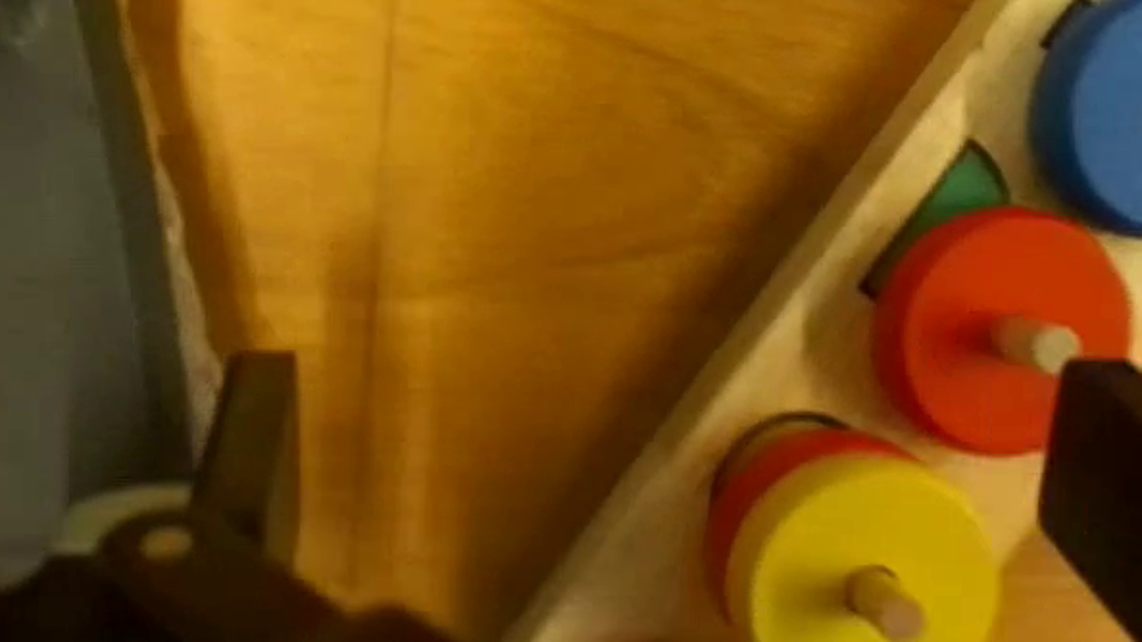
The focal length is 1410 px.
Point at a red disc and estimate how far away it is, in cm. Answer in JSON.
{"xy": [1010, 262], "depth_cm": 20.0}
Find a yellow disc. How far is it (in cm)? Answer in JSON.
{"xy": [864, 512], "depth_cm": 19.2}
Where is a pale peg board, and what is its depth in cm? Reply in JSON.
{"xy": [616, 602], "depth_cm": 21.2}
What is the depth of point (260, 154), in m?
0.213
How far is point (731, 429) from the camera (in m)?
0.211
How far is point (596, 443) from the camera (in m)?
0.223
